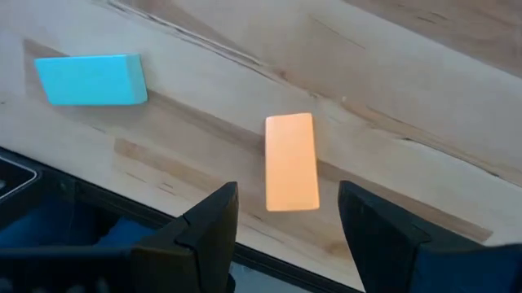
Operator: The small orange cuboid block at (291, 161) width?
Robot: 0.029 meters
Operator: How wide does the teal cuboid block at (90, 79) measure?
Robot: 0.032 meters
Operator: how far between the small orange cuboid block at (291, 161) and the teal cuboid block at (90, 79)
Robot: 0.132 meters
